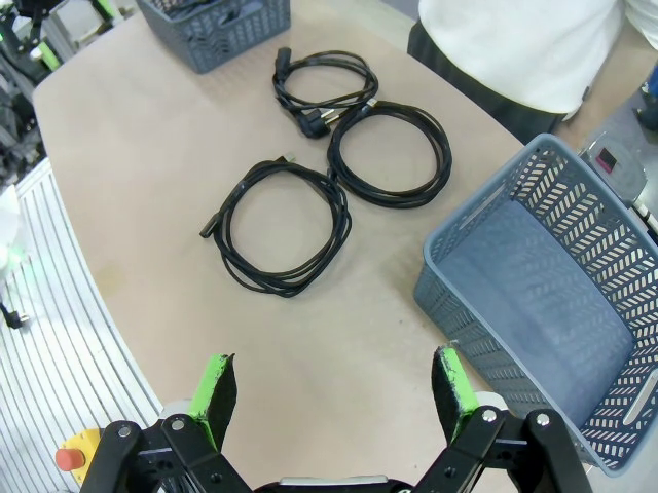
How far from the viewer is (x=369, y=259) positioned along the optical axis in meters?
0.433

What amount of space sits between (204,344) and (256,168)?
0.751ft

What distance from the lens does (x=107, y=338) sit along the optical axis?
1.785 ft

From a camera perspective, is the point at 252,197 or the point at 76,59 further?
the point at 76,59

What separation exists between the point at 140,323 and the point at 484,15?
0.624 metres

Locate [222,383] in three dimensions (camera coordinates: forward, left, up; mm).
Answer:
(118, 37, -44)

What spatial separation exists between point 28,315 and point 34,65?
6.538 feet

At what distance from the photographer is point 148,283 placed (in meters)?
0.432

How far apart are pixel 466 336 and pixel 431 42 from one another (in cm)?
49.4

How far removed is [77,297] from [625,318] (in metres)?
0.884

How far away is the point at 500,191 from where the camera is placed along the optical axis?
0.377 m

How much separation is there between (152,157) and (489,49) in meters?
0.532

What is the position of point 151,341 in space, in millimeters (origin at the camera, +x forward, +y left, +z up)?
(406, 215, -106)

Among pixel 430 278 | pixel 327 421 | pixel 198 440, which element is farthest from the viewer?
pixel 327 421

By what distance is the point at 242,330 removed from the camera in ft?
1.341

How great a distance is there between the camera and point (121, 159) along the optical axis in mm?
505

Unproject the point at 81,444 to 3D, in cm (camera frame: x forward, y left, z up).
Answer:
(43.3, 38.8, -29.8)

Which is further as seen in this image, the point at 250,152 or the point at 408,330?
the point at 250,152

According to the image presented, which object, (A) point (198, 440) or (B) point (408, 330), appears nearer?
(A) point (198, 440)

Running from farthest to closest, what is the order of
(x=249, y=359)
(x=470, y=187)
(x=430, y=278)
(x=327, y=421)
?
(x=470, y=187) → (x=249, y=359) → (x=327, y=421) → (x=430, y=278)

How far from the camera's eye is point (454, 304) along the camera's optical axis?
0.307 m

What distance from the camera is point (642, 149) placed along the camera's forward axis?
1.505 meters

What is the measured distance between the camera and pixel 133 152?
50.8 cm
